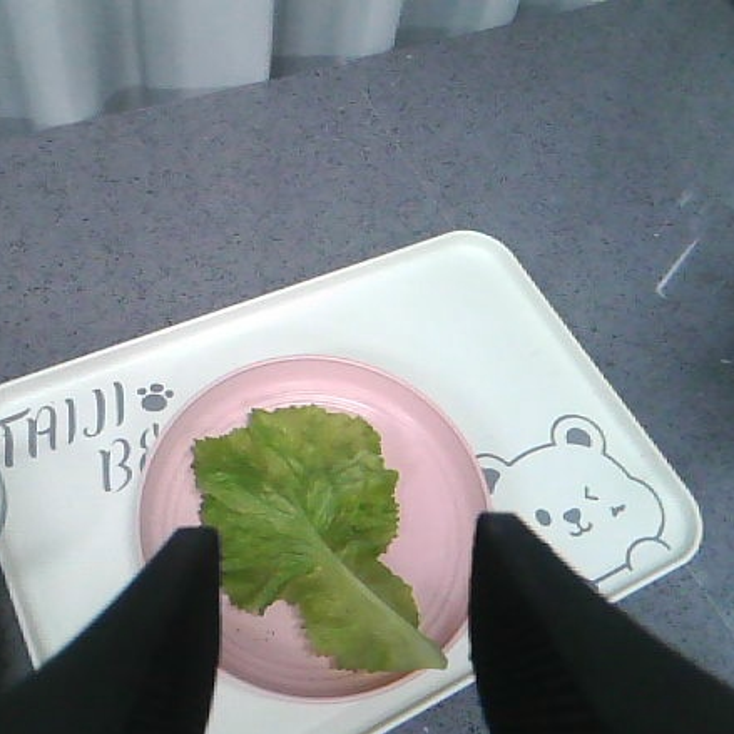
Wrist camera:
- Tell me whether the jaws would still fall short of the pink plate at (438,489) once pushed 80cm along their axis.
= No
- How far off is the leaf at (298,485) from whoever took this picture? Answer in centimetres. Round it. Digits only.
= 46
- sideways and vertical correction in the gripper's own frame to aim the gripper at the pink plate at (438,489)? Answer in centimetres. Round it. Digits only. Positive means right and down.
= +6, +18
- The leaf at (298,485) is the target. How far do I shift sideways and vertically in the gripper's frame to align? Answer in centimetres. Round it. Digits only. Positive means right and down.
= -2, +16
